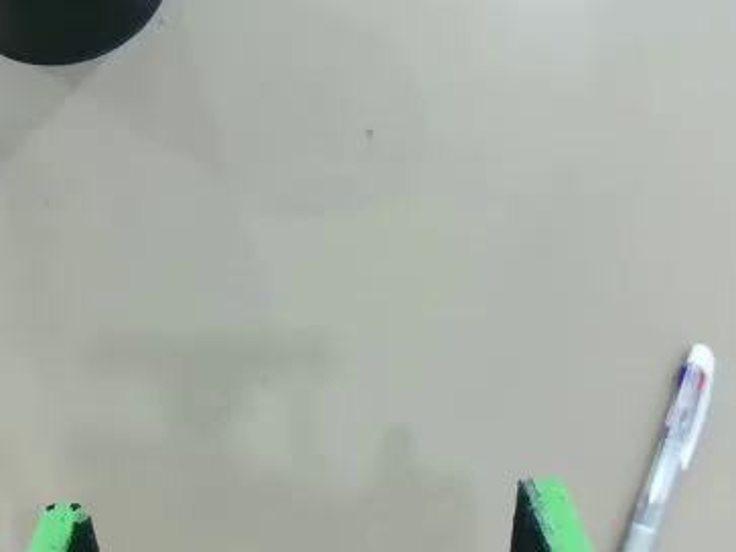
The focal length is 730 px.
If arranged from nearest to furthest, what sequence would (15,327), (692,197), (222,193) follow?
(15,327) → (222,193) → (692,197)

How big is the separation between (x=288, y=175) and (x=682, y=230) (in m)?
0.168

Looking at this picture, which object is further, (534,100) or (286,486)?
(534,100)

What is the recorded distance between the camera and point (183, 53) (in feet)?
0.848

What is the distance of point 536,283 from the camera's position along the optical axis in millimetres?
276

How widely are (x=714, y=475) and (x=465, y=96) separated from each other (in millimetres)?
189

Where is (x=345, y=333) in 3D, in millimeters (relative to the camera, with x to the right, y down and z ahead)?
(-8, 20, 255)

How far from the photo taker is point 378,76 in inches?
10.82

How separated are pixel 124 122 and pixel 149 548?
0.149 meters

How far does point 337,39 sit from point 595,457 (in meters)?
0.188

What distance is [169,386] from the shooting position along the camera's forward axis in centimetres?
23.8

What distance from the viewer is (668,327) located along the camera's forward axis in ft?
0.945

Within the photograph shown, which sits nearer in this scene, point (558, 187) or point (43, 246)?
point (43, 246)

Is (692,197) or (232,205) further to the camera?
(692,197)

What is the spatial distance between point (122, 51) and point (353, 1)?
0.092 m

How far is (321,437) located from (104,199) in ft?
0.366

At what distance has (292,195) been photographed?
0.850ft

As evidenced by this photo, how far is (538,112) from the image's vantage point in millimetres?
289

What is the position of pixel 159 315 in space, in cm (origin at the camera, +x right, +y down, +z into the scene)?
(-7.0, 1.3, 24.1)

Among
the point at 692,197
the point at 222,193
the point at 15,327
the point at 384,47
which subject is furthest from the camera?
the point at 692,197

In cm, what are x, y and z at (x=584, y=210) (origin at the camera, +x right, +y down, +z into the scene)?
(8.7, -2.7, 28.7)

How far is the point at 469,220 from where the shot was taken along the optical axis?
0.897 ft

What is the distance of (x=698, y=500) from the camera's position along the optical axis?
280 millimetres
